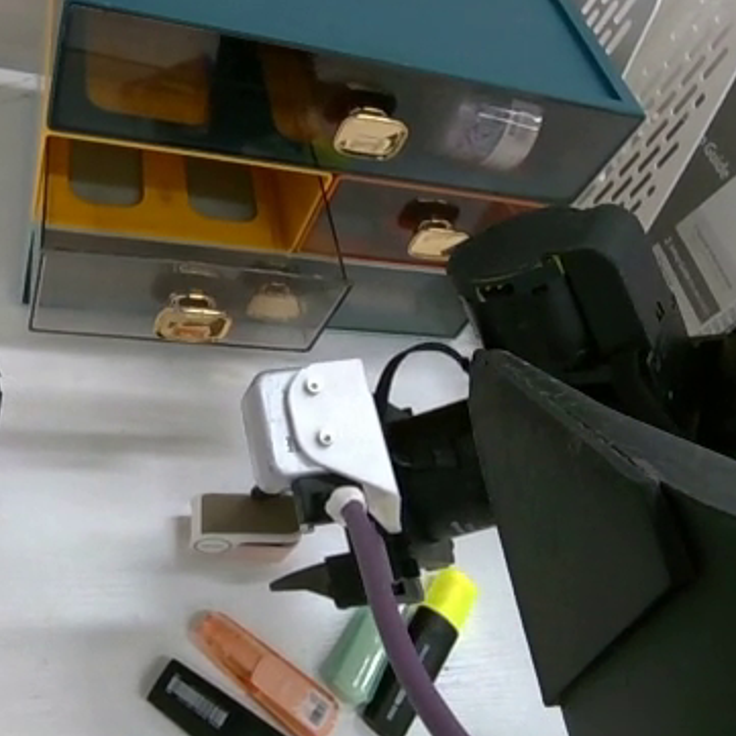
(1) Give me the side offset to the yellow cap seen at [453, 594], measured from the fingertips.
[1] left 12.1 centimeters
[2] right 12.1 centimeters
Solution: 2
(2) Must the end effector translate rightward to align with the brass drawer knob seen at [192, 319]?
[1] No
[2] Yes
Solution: 1
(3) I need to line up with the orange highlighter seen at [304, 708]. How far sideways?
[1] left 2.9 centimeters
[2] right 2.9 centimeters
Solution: 2
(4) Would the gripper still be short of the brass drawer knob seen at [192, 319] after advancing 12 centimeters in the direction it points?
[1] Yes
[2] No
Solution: 1
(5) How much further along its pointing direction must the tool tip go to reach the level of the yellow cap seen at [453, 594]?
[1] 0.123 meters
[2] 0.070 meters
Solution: 2
